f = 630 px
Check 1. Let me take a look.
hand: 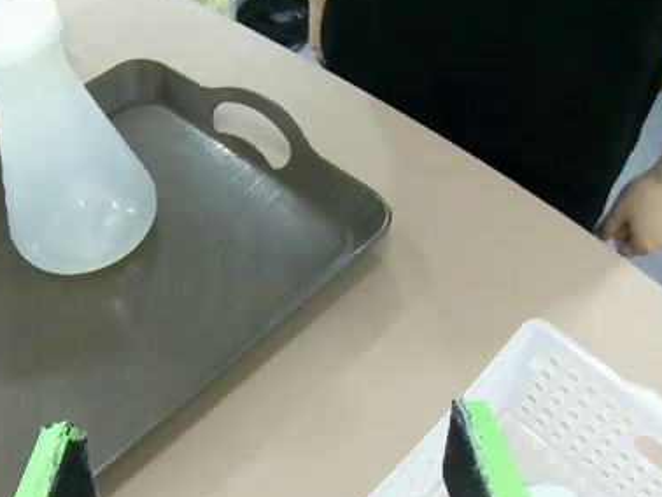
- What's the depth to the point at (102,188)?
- 373mm.
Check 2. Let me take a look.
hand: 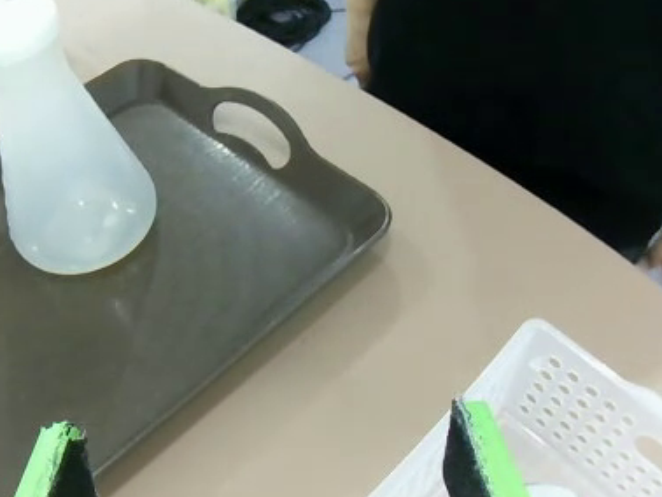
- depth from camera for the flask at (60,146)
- 340mm.
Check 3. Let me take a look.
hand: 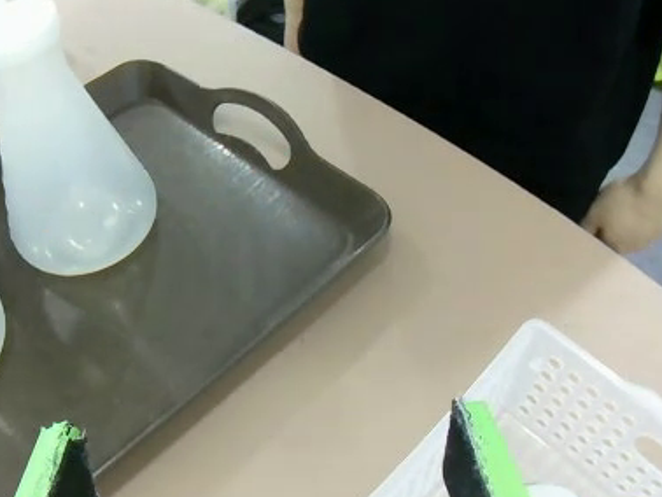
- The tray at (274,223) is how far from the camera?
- 434mm.
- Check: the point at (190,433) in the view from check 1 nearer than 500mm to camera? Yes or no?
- Yes.
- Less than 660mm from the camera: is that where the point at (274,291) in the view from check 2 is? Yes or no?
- Yes.
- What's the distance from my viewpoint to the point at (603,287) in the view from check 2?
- 411mm.
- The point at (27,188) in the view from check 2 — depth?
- 349mm.
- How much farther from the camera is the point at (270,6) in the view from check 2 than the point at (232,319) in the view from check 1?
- 1820mm.
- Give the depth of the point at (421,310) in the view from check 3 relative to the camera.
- 398mm.
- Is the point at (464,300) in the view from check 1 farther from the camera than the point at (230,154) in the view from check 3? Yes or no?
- No.
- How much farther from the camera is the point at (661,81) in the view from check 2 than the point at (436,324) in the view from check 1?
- 69mm.
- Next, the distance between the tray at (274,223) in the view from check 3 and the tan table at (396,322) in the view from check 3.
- 110mm.
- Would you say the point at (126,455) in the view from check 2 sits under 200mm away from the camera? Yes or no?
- No.
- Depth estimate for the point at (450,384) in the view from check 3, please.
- 366mm.
